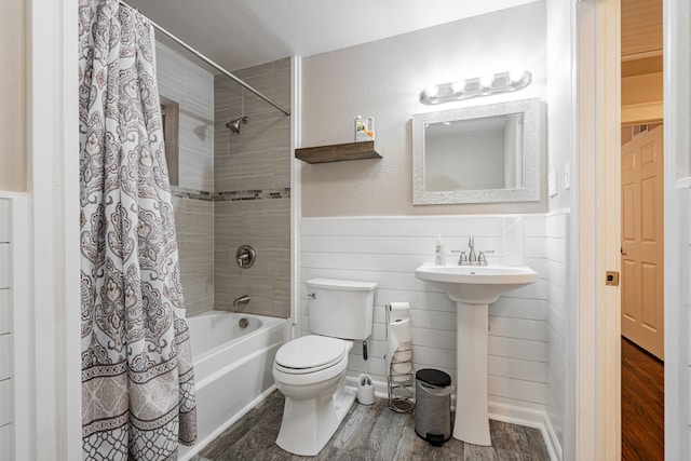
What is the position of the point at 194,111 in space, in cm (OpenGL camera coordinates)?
(-114, 90, -235)

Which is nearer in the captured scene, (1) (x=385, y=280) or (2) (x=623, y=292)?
(1) (x=385, y=280)

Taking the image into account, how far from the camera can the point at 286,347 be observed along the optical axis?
1657mm

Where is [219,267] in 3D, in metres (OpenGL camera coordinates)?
(-1.01, -0.29, -2.49)

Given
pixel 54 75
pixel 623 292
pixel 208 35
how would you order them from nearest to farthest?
pixel 54 75, pixel 208 35, pixel 623 292

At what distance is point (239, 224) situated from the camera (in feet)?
7.93

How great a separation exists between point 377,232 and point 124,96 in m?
1.43

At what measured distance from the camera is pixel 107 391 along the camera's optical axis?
3.09ft

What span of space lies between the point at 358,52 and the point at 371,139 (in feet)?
2.23

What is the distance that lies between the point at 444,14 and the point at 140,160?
5.95 ft

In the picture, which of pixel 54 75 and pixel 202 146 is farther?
pixel 202 146

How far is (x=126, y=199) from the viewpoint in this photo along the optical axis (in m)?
0.97

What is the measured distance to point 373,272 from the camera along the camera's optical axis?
2.01 meters

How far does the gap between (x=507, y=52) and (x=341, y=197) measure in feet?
4.24

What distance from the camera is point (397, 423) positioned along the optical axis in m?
1.68

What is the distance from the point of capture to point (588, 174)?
1.17 m

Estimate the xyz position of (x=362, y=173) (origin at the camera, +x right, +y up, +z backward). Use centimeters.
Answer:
(11, 38, -208)

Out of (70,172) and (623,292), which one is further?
(623,292)

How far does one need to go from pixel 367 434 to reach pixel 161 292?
125 cm

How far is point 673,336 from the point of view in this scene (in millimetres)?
590

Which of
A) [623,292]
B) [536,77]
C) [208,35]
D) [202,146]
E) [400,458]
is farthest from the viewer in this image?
[623,292]

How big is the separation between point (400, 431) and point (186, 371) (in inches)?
44.7

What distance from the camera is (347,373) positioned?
207 centimetres
